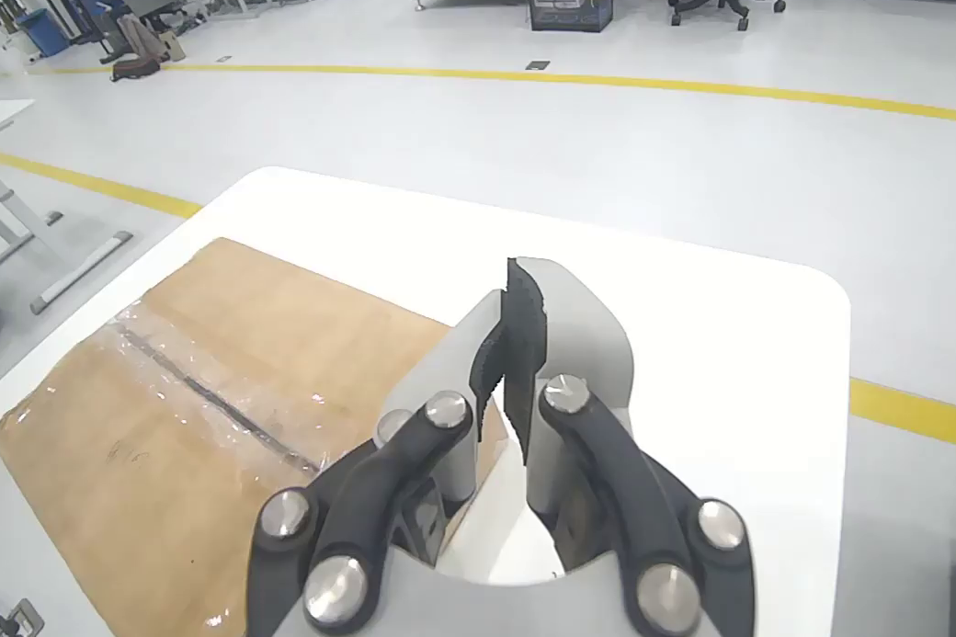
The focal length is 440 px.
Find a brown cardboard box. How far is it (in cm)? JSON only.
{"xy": [130, 456], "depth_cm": 27.6}
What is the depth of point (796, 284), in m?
0.473
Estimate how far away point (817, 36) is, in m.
2.195
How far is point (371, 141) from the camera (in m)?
2.142
